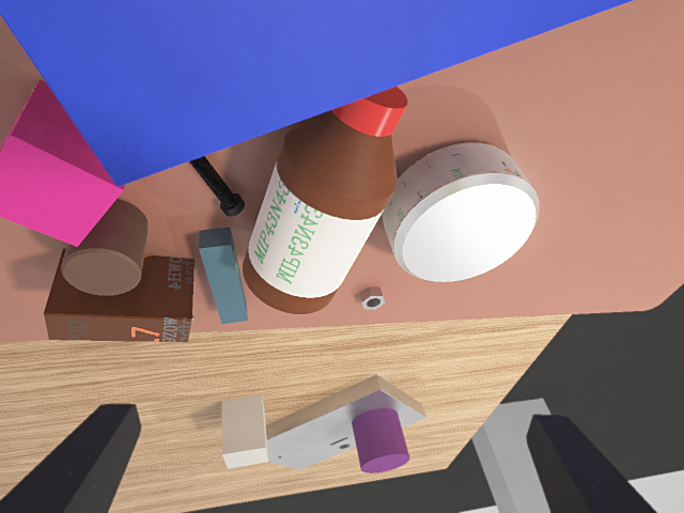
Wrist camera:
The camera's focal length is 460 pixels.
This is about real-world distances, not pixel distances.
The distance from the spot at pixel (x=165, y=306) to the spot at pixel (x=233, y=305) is 5.4cm.
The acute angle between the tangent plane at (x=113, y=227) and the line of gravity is 0°.
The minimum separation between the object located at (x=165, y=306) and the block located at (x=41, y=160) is 4.5cm.
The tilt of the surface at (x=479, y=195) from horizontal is 0°.
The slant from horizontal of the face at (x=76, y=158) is 90°.
